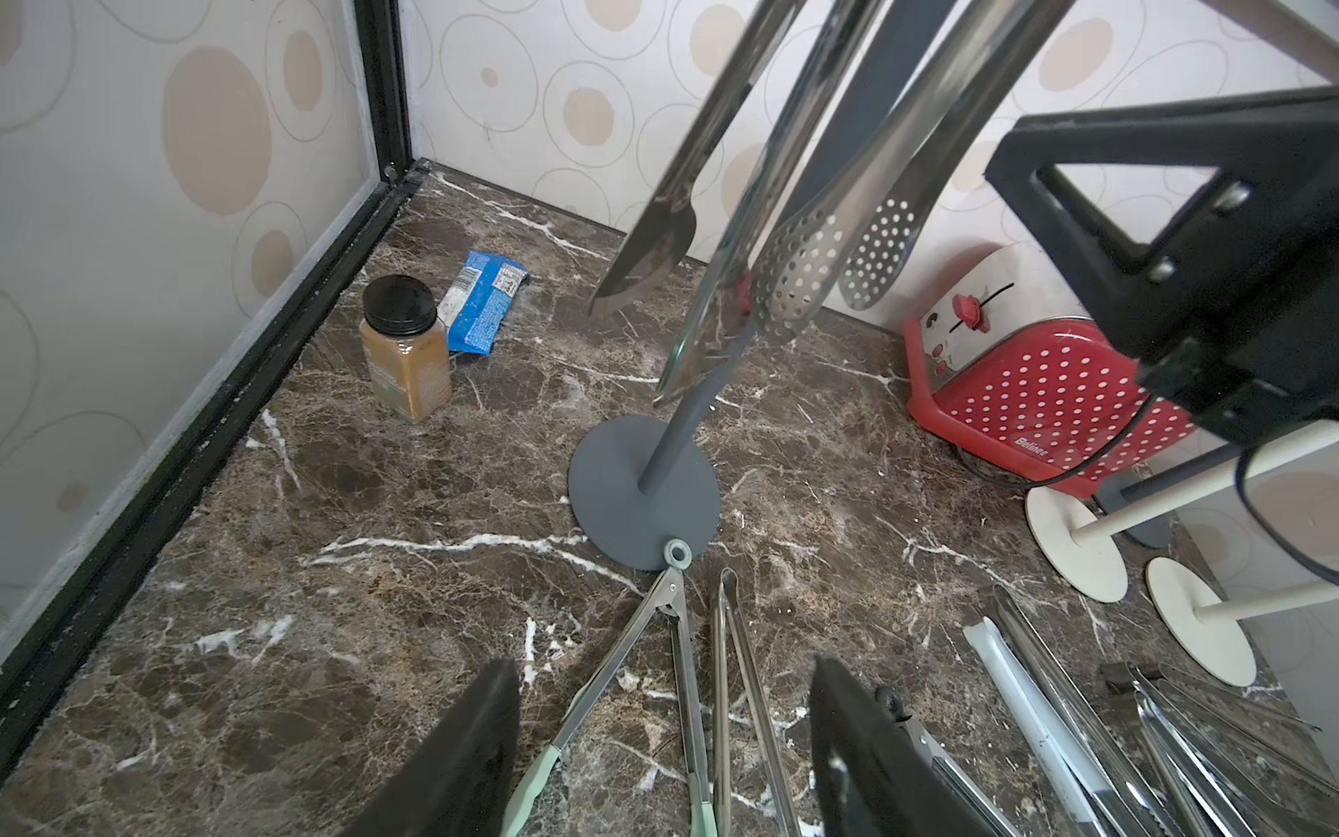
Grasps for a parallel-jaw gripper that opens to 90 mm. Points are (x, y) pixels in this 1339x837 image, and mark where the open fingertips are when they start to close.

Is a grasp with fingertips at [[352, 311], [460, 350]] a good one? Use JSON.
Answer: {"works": true}

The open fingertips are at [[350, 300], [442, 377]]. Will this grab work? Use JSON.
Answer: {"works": true}

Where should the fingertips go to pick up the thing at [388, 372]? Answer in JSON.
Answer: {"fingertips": [[342, 338], [460, 331]]}

